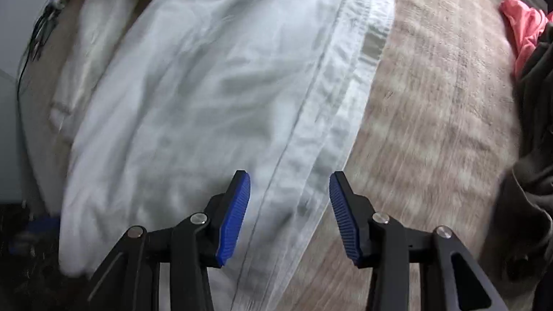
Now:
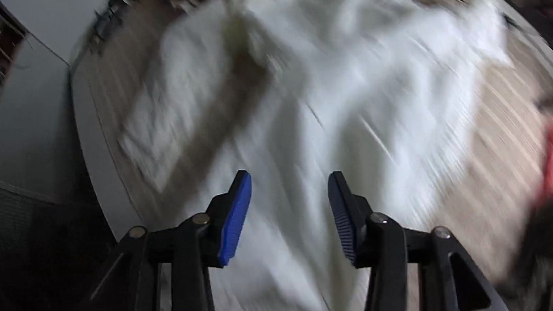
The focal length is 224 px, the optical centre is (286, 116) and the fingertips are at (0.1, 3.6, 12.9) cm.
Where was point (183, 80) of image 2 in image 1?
[94, 33]
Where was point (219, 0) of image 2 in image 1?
out of view
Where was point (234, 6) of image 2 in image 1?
out of view
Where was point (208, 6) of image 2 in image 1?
out of view
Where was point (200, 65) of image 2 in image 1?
[108, 14]
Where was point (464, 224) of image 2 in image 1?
[438, 97]
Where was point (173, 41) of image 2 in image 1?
[88, 6]
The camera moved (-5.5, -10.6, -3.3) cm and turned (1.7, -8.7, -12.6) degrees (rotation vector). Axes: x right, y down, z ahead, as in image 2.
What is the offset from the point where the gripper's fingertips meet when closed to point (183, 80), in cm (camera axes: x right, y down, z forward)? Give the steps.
Same point in image 1: (94, 33)
Lens distortion: too large to triangulate
Depth by eye: about 25.7 cm
Right of the camera: about -13.0 cm
Down from the camera: about -4.6 cm
Offset = (right, down, depth) - fingertips = (-13.0, -4.6, 25.7) - (0.1, 3.6, 12.9) = (-13.1, -8.2, 12.8) cm
Between the fingers? no
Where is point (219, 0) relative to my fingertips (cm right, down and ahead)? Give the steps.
Same point in image 1: out of view, so can't triangulate
Depth by eye: about 26.6 cm
Right of the camera: about -9.3 cm
Down from the camera: about -15.9 cm
Offset = (right, down, depth) - fingertips = (-9.3, -15.9, 26.6) - (0.1, 3.6, 12.9) = (-9.4, -19.5, 13.7) cm
Between the fingers? no
